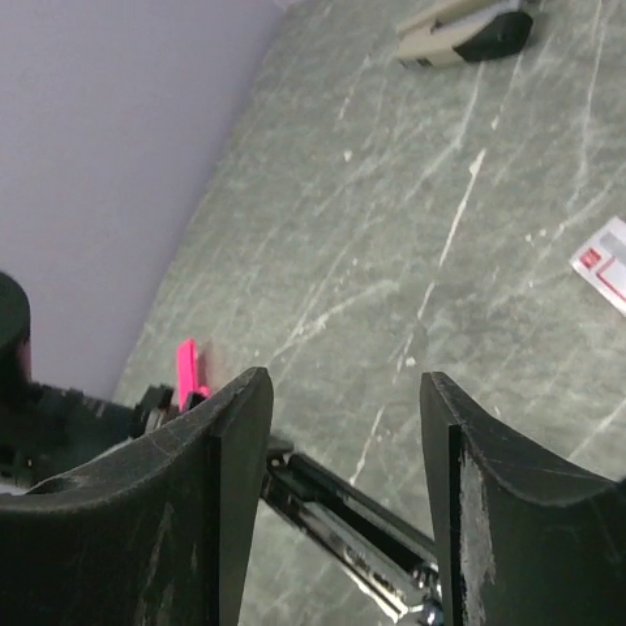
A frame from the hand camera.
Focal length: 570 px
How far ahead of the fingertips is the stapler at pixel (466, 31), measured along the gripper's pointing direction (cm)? About 40.0 centimetres, forward only.
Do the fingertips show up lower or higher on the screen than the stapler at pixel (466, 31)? The fingertips are lower in the photo.
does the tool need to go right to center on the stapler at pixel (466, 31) Yes.
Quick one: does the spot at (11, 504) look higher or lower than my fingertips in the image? In the image, the spot at (11, 504) appears lower than the fingertips.
